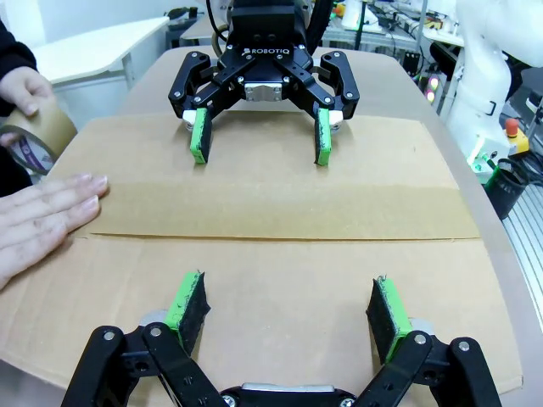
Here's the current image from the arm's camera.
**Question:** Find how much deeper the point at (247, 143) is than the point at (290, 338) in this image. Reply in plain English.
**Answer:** Approximately 11.3 centimetres.

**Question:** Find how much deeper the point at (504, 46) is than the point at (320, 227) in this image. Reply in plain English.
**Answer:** Approximately 23.3 centimetres.

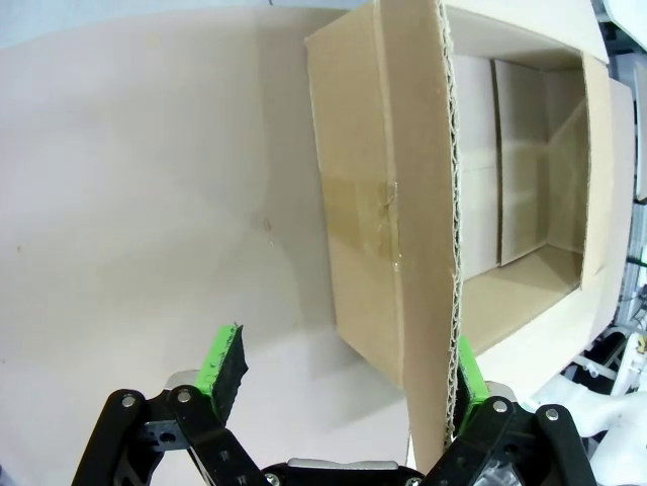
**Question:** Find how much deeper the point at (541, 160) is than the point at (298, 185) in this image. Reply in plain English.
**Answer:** Approximately 10.4 centimetres.

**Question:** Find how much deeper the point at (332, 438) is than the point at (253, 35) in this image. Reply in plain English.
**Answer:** Approximately 10.6 centimetres.

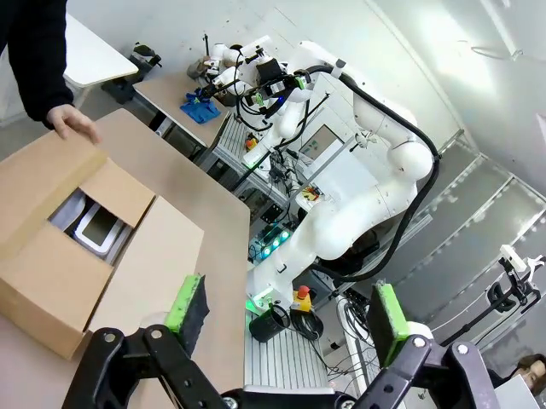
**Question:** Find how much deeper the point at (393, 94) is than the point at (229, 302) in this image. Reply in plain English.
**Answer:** Approximately 249.5 centimetres.

